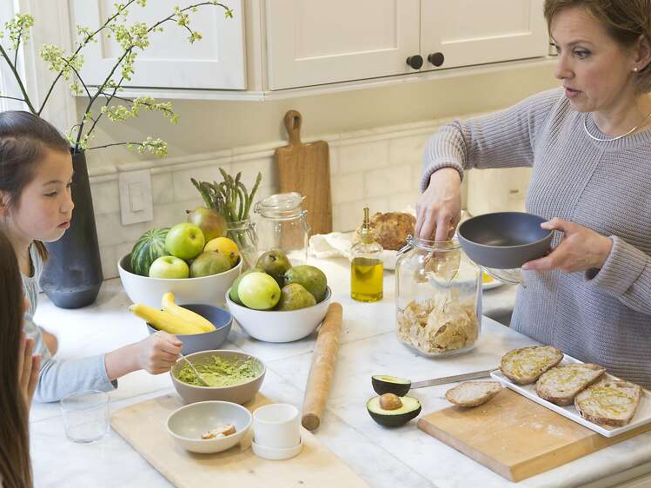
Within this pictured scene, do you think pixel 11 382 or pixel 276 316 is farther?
pixel 276 316

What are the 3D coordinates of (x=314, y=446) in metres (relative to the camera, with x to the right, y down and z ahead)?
(-0.02, 0.34, 1.49)

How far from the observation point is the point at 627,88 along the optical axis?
174 cm

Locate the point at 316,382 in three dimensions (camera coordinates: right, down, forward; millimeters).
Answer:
(-17, 264, 1695)

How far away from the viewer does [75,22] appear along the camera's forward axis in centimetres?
220

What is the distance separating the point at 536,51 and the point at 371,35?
21.9 inches

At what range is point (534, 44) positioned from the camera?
2.49 metres

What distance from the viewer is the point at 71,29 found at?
7.27 feet

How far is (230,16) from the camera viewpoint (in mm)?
1982

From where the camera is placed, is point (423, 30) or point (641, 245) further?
point (423, 30)

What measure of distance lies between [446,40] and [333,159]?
534 mm

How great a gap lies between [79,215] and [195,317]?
1.40ft

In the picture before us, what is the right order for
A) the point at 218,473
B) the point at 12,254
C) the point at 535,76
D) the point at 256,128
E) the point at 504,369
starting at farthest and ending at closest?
1. the point at 535,76
2. the point at 256,128
3. the point at 504,369
4. the point at 218,473
5. the point at 12,254

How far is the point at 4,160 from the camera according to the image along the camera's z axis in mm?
1654

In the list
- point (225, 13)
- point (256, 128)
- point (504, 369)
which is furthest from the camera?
point (256, 128)

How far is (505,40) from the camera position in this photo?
2.43m

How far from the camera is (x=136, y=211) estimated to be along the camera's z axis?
2421 mm

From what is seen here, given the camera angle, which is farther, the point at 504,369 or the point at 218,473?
the point at 504,369

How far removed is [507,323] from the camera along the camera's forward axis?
7.26ft

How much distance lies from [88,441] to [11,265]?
0.49 metres

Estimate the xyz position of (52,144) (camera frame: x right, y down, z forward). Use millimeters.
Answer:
(-527, -192, 1702)

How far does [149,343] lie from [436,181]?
73cm

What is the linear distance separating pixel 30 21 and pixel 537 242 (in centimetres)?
120
